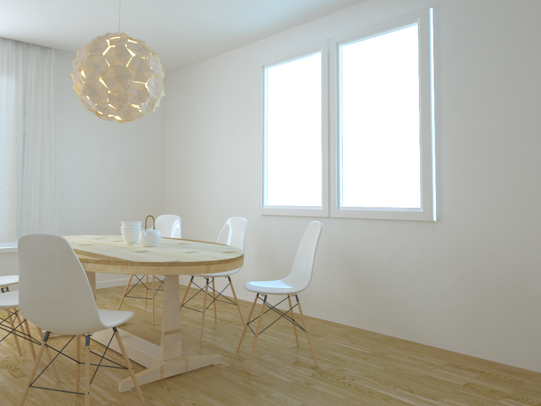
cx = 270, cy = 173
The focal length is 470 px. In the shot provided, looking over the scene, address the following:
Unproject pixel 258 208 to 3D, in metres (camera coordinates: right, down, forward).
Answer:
(-0.12, 0.35, 4.71)

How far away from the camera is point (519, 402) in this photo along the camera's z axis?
2437mm

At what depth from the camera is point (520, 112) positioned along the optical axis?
9.82 ft

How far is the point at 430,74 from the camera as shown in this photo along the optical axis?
3434 millimetres

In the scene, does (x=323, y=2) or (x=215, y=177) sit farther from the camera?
(x=215, y=177)

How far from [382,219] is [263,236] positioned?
1.40m

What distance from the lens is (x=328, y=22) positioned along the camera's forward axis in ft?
13.8

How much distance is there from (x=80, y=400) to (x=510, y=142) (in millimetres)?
2958

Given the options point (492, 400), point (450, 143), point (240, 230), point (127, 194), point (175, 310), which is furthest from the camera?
point (127, 194)

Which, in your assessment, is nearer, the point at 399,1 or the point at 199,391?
the point at 199,391

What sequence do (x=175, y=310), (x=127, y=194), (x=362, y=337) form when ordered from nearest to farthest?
(x=175, y=310)
(x=362, y=337)
(x=127, y=194)

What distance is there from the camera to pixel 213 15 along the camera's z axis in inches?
166

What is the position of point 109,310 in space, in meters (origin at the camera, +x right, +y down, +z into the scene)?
(-0.84, 0.71, 2.43)

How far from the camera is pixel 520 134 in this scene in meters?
2.99

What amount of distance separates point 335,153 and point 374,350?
1607mm

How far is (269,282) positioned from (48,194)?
3.04 meters

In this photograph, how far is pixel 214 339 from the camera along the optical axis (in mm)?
3504

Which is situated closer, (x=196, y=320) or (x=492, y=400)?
(x=492, y=400)

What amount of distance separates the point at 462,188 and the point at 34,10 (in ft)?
12.6

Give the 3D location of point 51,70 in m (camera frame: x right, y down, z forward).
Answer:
(-2.41, -1.14, 5.14)

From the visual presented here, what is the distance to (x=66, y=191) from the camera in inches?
208

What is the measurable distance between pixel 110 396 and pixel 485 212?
2550mm

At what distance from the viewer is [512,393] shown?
2551mm
